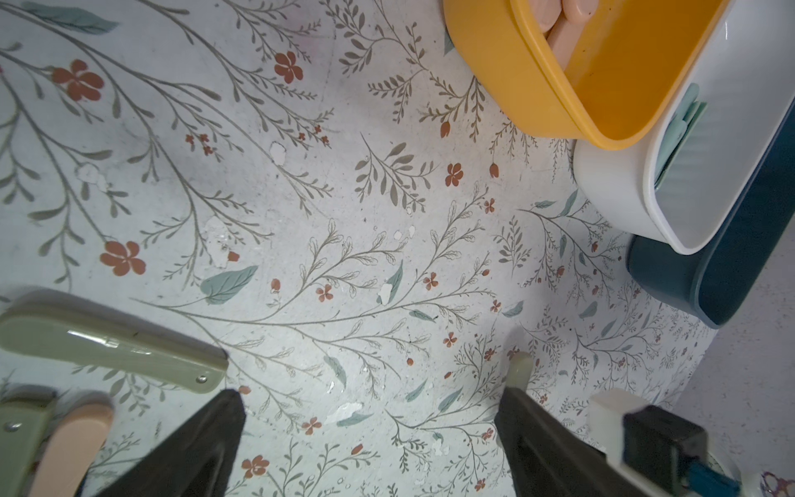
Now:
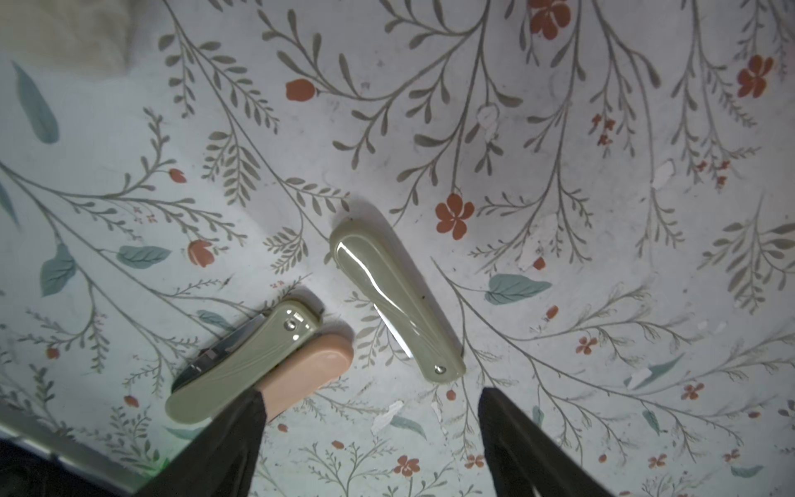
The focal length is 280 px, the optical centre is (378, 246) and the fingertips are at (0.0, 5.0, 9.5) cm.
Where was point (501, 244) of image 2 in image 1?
[186, 258]
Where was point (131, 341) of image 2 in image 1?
out of view
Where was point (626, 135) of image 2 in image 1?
[224, 140]
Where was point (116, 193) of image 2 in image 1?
out of view
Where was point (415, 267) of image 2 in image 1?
[121, 312]
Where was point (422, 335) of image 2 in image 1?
[164, 362]
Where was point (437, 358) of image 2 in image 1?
[190, 372]
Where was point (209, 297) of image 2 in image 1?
out of view
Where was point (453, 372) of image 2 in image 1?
[215, 374]
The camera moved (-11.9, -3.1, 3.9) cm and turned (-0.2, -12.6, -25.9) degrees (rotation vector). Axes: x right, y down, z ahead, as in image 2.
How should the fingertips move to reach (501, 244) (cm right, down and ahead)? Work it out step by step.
Same point in image 1: (186, 258)
Lens distortion: small
Without the rotation = (186, 258) rotated by (0.2, 12.6, 25.9) degrees = (276, 193)
Shift in x = 276 - 501 = -225 px
Pixels from centre = 276 - 378 = -102 px
Depth = (focal length · move right - pixels from centre · move ahead) / shift = (280 · (-11.9) - (-102) · 3.9) / (-225) = (-3332 - (-397.8)) / (-225) = -2934.2 / (-225) = 13.0 cm
Right of the camera = (x - centre x) · depth / focal length = (501 - 378) · 13.0 / 280 = 5.7 cm
Down from the camera = (y - centre y) · depth / focal length = (244 - 246) · 13.0 / 280 = -0.1 cm
Offset = (right, down, depth) - fingertips = (5.7, -0.1, 13.0) - (0.0, 5.0, 9.5) = (5.7, -5.1, 3.5) cm
Between the fingers? no
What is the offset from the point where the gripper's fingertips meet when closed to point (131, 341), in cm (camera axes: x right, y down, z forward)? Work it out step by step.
Same point in image 1: out of view, so can't triangulate
Estimated depth ≈ 14.6 cm
Right of the camera ≈ -12.9 cm
Down from the camera ≈ 4.7 cm
Offset = (right, down, depth) - fingertips = (-12.9, 4.7, 14.6) - (0.0, 5.0, 9.5) = (-12.9, -0.3, 5.1) cm
Between the fingers? no
